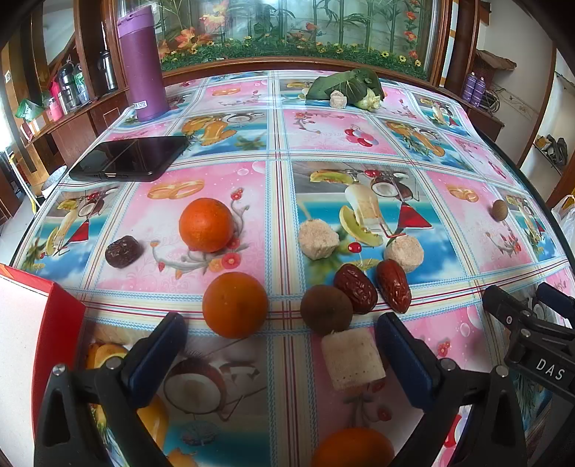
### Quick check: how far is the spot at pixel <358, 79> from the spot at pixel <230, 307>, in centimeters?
approx 37.8 cm

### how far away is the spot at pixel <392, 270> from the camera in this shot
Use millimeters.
117 mm, roughly.

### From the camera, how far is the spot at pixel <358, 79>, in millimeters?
The depth is 297 mm.

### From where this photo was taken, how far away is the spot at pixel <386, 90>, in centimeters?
Looks like 37.6 cm.

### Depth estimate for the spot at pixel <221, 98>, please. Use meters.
About 0.348 m.

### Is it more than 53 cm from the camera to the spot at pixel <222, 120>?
no

